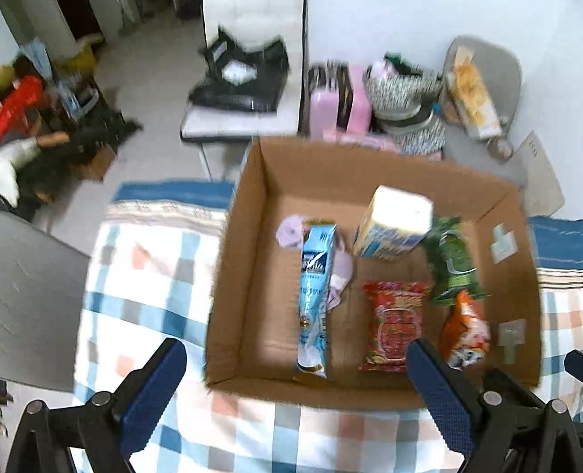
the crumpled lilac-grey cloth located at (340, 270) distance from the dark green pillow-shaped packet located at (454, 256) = 13.8 cm
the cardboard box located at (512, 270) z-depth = 25.4 cm
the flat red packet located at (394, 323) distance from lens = 27.4 cm
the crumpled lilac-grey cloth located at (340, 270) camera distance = 28.2 cm
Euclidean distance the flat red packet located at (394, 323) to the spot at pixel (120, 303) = 33.9 cm
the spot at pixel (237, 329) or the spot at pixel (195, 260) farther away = the spot at pixel (195, 260)
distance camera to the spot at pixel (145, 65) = 192.7 cm
